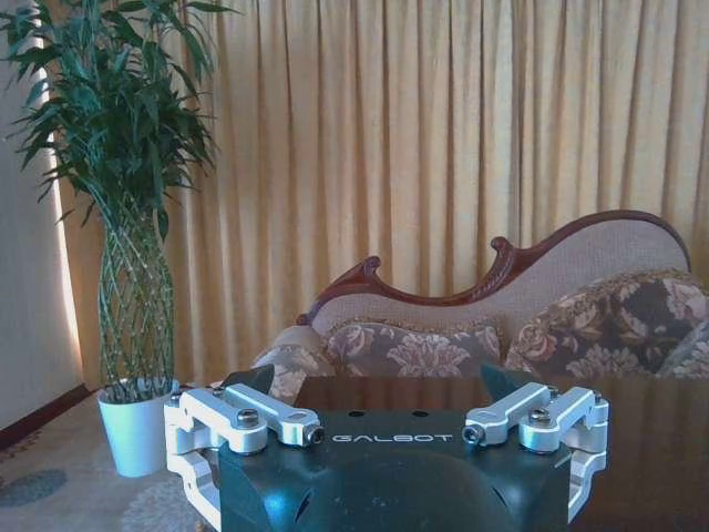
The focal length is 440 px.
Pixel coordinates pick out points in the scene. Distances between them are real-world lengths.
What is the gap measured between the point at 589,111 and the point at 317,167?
4.862 ft

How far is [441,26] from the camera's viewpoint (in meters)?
2.266

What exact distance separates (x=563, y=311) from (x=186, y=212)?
1970mm

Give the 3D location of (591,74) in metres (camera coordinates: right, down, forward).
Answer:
(1.235, -1.033, 2.274)

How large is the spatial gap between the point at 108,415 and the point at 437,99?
2155mm

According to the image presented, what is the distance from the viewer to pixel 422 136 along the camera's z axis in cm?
234.2

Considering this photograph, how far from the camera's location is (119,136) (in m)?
1.653

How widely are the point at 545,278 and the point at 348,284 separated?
33.17 inches

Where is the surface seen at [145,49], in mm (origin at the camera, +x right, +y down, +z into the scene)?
(-849, -897, 1748)

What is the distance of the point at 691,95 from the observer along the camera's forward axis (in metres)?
2.260

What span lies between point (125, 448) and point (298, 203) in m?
1.432

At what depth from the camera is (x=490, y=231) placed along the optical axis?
2346 millimetres

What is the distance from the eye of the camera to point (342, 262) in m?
2.451

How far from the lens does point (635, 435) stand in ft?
1.819

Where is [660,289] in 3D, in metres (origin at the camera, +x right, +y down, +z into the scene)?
(1.117, 0.067, 1.586)

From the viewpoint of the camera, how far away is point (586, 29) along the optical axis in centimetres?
225.6

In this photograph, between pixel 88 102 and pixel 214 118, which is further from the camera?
pixel 214 118

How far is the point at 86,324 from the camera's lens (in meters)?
2.561

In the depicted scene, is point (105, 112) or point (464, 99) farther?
point (464, 99)

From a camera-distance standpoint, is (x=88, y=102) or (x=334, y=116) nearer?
(x=88, y=102)

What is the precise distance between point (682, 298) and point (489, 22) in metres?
1.610
